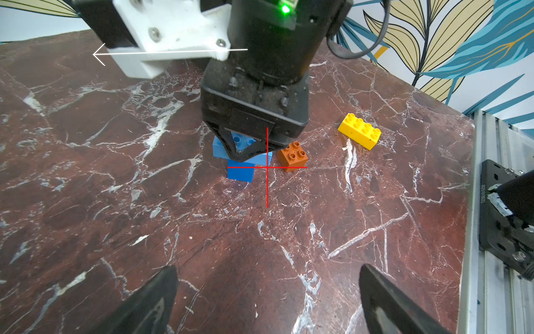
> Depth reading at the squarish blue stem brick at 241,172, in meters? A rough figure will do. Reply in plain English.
The depth at the squarish blue stem brick at 241,172 is 0.23 metres.
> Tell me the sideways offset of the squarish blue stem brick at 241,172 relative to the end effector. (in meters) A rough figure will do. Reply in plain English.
The side-to-side move that centers the gripper on the squarish blue stem brick at 241,172 is 0.03 metres to the left.
